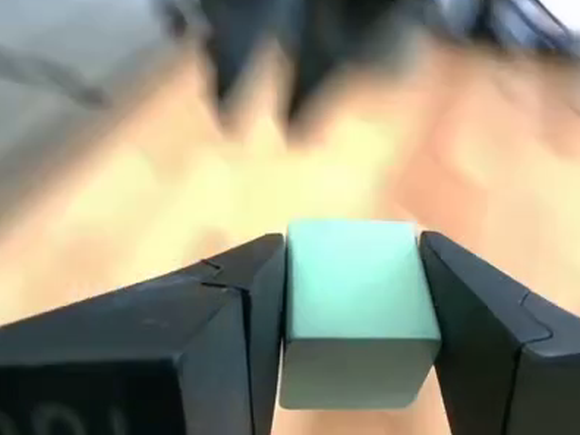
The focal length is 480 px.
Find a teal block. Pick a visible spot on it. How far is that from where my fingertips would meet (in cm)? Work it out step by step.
Where the fingertips would meet: at (349, 259), depth ~ 11.0 cm
Teal block: at (363, 331), depth ~ 8.6 cm
Forward = object depth - fingertip depth = 8.6 - 11.0 = -2.4 cm
Right of the fingertips ~ 0.1 cm
Down from the fingertips ~ 0.9 cm
Total distance = sqrt(forward**2 + right**2 + down**2) = sqrt((-2.4)**2 + 0.1**2 + 0.9**2) = 2.6 cm
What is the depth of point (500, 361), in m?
0.065
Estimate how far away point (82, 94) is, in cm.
202.0
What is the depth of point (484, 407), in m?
0.071
